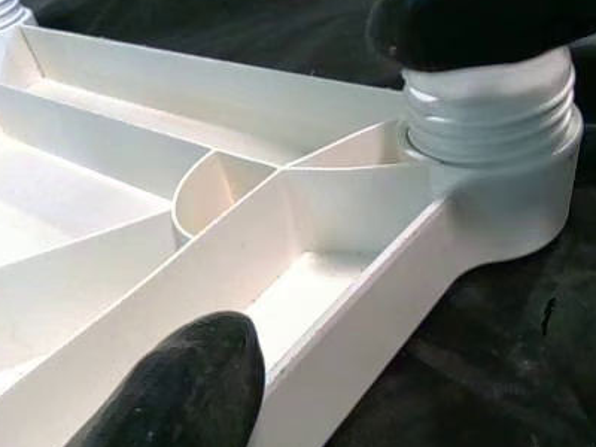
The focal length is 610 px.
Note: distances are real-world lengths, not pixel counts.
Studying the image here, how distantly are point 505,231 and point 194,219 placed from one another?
9.4 cm

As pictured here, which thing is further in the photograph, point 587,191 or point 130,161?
point 130,161

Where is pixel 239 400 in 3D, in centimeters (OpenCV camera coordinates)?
(-0.8, 2.5, 8.7)

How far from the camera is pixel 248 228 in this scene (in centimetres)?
17.8

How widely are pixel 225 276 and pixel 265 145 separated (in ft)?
0.313

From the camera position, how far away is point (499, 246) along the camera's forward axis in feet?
0.557

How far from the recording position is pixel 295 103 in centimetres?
23.2

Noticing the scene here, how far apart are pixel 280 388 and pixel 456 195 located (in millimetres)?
73

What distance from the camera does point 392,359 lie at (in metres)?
0.158

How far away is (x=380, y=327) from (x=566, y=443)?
0.160 feet

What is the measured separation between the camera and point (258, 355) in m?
0.103

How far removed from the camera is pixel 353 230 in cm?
18.5

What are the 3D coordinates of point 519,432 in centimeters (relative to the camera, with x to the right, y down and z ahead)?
(5.0, 4.8, 13.3)

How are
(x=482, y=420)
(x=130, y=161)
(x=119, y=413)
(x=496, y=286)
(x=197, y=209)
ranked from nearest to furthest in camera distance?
1. (x=119, y=413)
2. (x=482, y=420)
3. (x=496, y=286)
4. (x=197, y=209)
5. (x=130, y=161)

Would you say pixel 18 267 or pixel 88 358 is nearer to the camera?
pixel 88 358

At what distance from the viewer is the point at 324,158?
0.620ft

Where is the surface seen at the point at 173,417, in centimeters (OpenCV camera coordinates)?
(-1.3, 2.1, 6.7)

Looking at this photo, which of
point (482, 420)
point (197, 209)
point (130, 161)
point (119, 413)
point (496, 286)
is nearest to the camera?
point (119, 413)

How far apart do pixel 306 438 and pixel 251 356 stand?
1.86 inches

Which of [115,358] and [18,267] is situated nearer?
[115,358]

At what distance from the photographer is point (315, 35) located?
31.8 cm

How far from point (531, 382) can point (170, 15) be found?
31.1 cm

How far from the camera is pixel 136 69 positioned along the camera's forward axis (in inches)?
11.24
